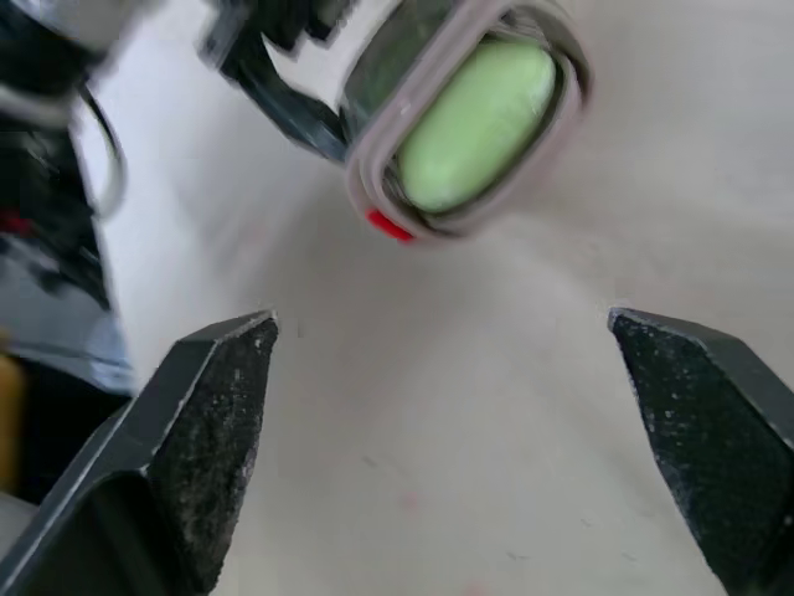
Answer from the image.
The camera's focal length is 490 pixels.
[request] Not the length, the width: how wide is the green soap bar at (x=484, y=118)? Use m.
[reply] 0.025 m
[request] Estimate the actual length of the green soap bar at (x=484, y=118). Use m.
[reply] 0.050 m
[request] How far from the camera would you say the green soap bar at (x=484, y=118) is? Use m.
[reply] 0.121 m
